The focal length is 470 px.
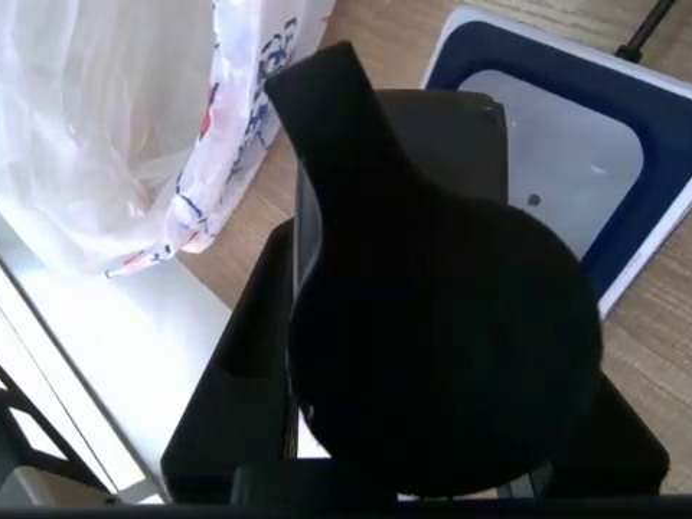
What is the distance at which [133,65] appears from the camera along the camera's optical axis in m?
0.33

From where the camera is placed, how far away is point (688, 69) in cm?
17.2

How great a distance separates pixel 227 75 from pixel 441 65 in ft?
0.35

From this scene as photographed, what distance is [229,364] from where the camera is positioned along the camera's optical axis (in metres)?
0.08

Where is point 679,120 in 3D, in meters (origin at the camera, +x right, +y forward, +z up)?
(0.091, 0.130, 0.038)

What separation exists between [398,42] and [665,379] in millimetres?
191

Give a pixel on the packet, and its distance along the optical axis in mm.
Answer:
(114, 133), 341 mm

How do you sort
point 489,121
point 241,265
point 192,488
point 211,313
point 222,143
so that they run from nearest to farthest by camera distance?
point 192,488 → point 489,121 → point 222,143 → point 241,265 → point 211,313

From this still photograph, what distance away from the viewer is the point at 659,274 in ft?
0.59

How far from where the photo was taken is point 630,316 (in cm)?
18.5

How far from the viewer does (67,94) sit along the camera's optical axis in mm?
313

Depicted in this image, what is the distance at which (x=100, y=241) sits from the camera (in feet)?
1.05

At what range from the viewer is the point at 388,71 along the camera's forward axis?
241 mm

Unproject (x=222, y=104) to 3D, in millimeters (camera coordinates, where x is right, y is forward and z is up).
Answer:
(-61, 228, 76)

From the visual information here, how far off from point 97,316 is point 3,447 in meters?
1.47

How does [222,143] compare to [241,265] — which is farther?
[241,265]

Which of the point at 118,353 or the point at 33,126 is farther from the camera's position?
the point at 118,353

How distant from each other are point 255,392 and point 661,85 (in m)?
0.14
